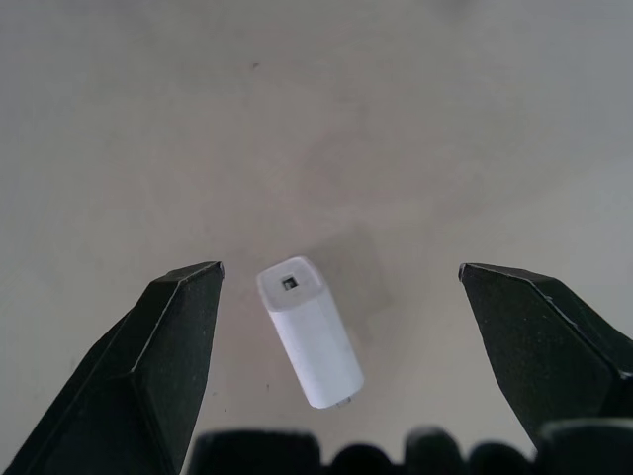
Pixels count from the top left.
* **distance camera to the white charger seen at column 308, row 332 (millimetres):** 125
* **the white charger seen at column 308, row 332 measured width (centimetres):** 2.0
